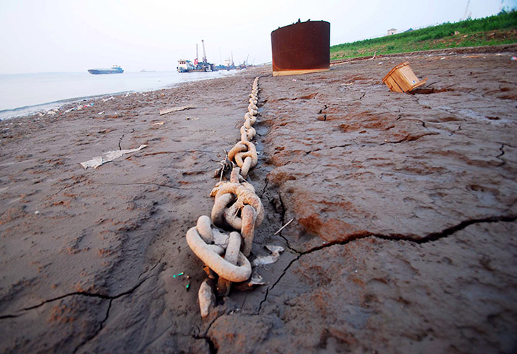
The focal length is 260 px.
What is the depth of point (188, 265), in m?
1.61
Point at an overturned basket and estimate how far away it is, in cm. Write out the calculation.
Pixel: (402, 79)
Endpoints: (382, 79), (426, 80)
Size in pixels = √((426 - 382)² + (80 - 79)²) = 44 px
Actual size ≈ 58.0 cm
Depth = focal length · actual size / size in pixels = 260 · 58.0 / 44 = 342.7 cm
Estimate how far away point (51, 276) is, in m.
1.56
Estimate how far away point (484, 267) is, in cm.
143.4
